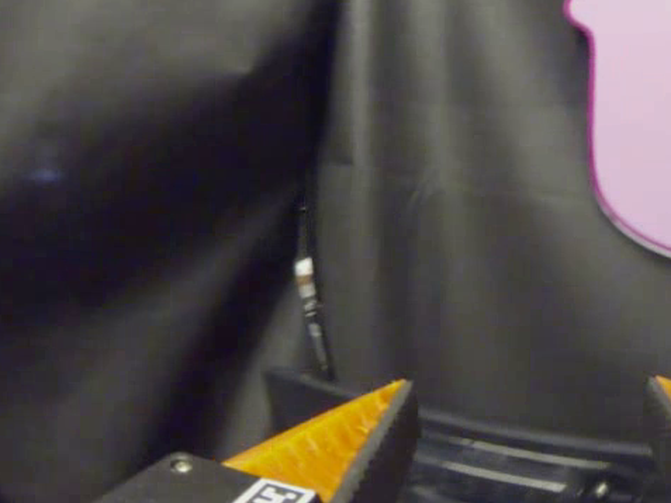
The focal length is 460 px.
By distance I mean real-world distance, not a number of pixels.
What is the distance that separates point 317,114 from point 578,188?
278 mm

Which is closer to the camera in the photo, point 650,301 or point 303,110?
point 650,301

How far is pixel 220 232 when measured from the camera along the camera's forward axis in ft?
1.43

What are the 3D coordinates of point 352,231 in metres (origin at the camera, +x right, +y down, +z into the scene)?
(0.017, -0.023, 0.463)

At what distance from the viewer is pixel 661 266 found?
0.31 metres

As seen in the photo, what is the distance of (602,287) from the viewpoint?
351mm

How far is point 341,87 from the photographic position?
17.49 inches

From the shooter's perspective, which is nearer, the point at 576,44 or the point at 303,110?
the point at 576,44

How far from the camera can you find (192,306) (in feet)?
1.40

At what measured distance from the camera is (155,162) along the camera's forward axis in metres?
0.37

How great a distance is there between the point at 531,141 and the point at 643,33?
6.04 inches

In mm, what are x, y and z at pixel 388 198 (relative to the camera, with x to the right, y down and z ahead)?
(52, -59, 450)

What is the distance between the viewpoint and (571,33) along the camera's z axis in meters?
0.33

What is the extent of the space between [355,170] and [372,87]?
9.6 cm

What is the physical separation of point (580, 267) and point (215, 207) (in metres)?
0.34

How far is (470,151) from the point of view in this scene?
408 mm

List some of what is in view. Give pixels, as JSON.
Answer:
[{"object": "washing machine", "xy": [531, 502]}]
